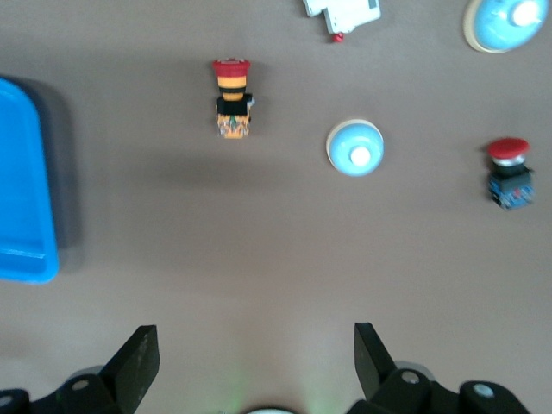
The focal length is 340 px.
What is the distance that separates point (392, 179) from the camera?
0.408 metres

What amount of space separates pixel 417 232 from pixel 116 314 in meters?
0.459

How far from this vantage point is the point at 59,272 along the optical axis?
0.477m

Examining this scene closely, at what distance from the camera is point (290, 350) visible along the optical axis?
1.766 ft

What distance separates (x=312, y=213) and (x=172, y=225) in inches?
7.29

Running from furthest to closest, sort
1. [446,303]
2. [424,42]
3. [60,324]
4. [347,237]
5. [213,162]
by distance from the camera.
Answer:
[60,324] > [446,303] > [347,237] > [213,162] > [424,42]

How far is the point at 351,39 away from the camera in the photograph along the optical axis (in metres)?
0.342

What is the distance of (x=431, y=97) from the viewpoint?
0.365m

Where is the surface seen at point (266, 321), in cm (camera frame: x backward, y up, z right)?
(-51.1, -17.3, -1.7)

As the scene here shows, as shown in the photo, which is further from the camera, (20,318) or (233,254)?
(20,318)

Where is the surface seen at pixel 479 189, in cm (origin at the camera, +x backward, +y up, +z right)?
(-41.1, 2.4, 24.9)

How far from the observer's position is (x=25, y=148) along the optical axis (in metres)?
0.392

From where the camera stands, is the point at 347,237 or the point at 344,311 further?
the point at 344,311

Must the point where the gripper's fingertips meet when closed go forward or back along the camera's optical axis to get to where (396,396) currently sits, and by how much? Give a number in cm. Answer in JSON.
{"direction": "back", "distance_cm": 6.9}

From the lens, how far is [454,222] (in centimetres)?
43.1

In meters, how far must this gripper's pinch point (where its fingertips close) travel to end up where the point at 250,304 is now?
0.345

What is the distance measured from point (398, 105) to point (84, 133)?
362 millimetres

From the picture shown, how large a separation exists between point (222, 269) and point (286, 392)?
280 mm

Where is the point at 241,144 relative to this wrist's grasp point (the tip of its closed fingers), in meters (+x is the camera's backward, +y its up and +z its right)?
(-0.228, 0.135, -0.031)

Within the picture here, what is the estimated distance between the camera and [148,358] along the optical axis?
0.139m

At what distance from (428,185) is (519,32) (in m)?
0.175

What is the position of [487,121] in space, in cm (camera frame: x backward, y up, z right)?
(-37.5, 9.9, 23.8)

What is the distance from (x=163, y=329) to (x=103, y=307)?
0.314ft

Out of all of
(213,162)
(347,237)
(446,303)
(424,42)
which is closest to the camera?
(424,42)

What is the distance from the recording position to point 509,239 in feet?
1.447

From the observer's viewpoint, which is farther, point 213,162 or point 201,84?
point 213,162

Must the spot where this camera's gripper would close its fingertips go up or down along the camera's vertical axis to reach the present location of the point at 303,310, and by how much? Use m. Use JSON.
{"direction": "down", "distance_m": 0.093}
